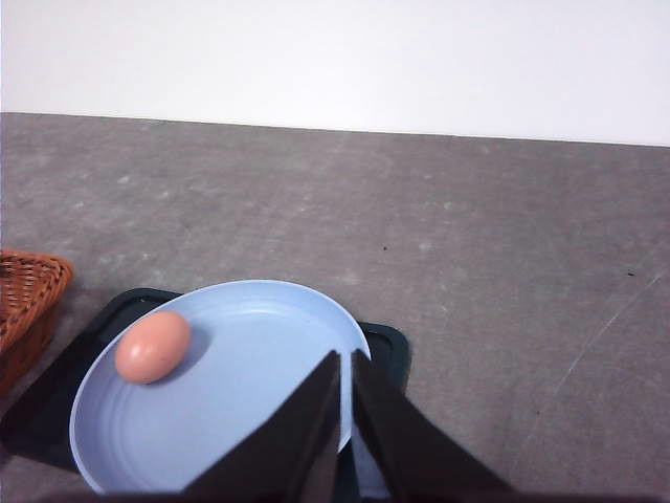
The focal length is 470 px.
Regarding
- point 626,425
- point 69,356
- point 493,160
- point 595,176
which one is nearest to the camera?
point 626,425

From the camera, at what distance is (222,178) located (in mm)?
626

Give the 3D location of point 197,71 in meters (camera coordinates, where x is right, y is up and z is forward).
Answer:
(-0.228, 0.277, 0.739)

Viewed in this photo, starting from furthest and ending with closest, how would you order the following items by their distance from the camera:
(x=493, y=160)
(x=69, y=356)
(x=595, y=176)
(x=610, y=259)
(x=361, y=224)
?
(x=493, y=160)
(x=595, y=176)
(x=361, y=224)
(x=610, y=259)
(x=69, y=356)

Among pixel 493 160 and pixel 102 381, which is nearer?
pixel 102 381

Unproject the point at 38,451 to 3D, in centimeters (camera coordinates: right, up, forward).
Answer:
(-20.4, -13.4, 31.5)

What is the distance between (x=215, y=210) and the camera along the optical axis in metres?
0.56

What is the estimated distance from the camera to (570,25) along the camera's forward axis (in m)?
0.58

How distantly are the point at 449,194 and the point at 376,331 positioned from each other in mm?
246

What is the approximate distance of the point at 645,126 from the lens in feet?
2.05

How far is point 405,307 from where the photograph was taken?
0.42 meters

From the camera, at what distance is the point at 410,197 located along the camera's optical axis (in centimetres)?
56.5

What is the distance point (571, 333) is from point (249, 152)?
0.49 m

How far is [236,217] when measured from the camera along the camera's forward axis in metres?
0.55

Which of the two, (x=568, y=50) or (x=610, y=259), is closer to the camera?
(x=610, y=259)

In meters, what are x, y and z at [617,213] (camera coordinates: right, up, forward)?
(0.296, 0.040, 0.517)

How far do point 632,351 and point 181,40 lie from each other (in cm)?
70.3

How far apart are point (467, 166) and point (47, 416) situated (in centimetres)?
52.0

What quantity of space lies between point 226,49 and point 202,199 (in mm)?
266

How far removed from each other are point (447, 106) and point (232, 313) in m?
0.45

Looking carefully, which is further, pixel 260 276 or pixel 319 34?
pixel 319 34

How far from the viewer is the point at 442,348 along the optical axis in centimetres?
37.6

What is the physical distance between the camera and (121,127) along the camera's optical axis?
2.577ft
